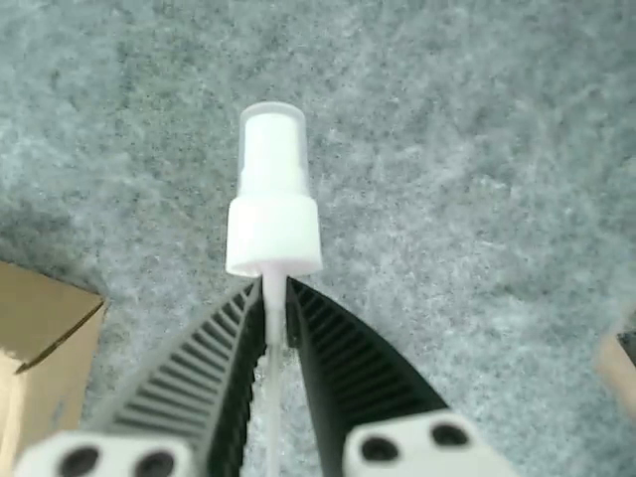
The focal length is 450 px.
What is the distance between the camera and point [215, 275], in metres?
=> Along the camera's viewing axis, point [215, 275] is 0.186 m out.
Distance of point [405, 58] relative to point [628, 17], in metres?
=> distance from point [628, 17] to point [405, 58] is roughly 0.073 m
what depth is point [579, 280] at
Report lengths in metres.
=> Along the camera's viewing axis, point [579, 280] is 0.176 m out.
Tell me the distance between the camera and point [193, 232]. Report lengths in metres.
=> The image puts point [193, 232] at a depth of 0.180 m.
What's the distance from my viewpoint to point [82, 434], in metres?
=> The image puts point [82, 434] at a depth of 0.076 m.
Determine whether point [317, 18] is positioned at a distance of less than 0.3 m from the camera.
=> yes
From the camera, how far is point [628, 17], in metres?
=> From the viewpoint of this photo, point [628, 17] is 0.146 m away.
